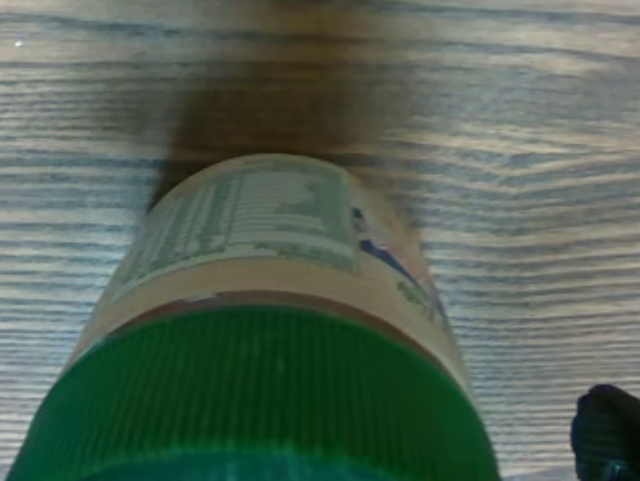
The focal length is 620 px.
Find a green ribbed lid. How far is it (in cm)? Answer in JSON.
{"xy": [252, 417], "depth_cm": 6.0}
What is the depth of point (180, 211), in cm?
11.2
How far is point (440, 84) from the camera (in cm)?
12.8
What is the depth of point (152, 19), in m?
0.12
